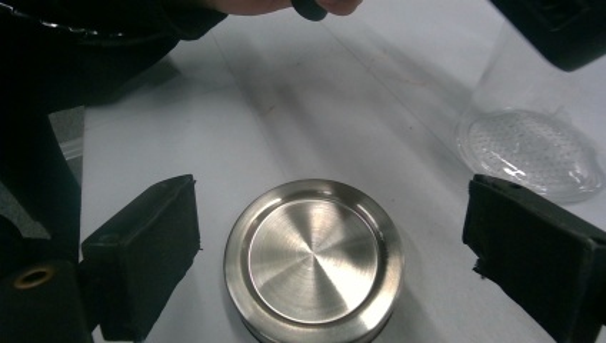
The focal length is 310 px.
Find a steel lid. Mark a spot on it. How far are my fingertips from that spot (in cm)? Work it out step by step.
Where the fingertips would meet: pixel (327, 189), depth ≈ 11.2 cm
Steel lid: pixel (315, 259), depth ≈ 12.3 cm
Forward = object depth − fingertip depth = 12.3 − 11.2 = 1.1 cm
Right of the fingertips ≈ -0.4 cm
Down from the fingertips ≈ 2.8 cm
Distance = √(forward² + right² + down²) = √(1.1² + (-0.4)² + 2.8²) = 3.0 cm
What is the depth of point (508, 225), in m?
0.077
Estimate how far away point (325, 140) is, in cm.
18.7
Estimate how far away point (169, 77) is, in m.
0.235
